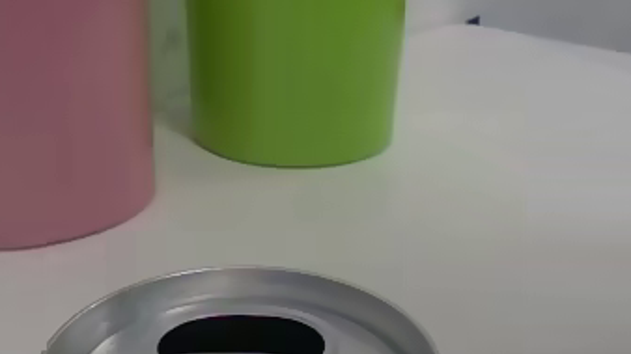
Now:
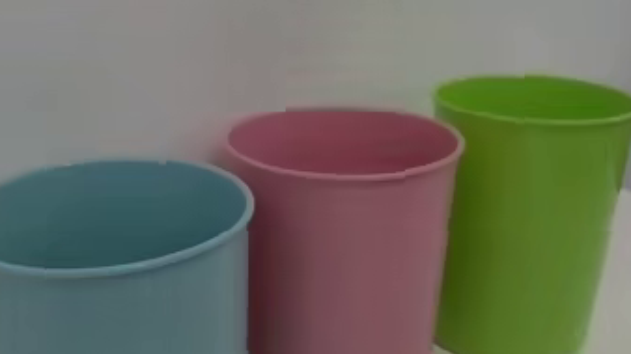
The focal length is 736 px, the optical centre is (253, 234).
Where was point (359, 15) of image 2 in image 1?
out of view
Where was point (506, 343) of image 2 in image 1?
[274, 131]
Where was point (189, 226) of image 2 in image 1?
out of view
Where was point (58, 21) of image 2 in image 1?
out of view
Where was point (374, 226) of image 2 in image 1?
out of view
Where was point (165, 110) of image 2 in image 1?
out of view
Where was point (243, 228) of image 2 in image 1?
out of view
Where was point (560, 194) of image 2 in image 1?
out of view
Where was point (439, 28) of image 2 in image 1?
out of view
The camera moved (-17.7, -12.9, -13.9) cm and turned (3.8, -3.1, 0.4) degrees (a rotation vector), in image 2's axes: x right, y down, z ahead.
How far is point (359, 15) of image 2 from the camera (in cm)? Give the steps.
Same point in image 1: out of view, so can't triangulate
Depth by eye ~ 61.0 cm
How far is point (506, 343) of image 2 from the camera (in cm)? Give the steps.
Same point in image 1: (274, 131)
Lens distortion: small
With the camera's turn undone = (274, 131) rotated by (-3.8, 3.1, -0.4) degrees = (313, 180)
Parallax in x = 313 - 506 = -193 px
Pixels from centre = 313 - 253 = 60 px
Depth = (focal length * move right - pixels from centre * move ahead) / parallax = (736 * (-17.7) - 60 * (-13.9)) / (-193) = (-13027.2 - (-834)) / (-193) = -12193.2 / (-193) = 63.2 cm
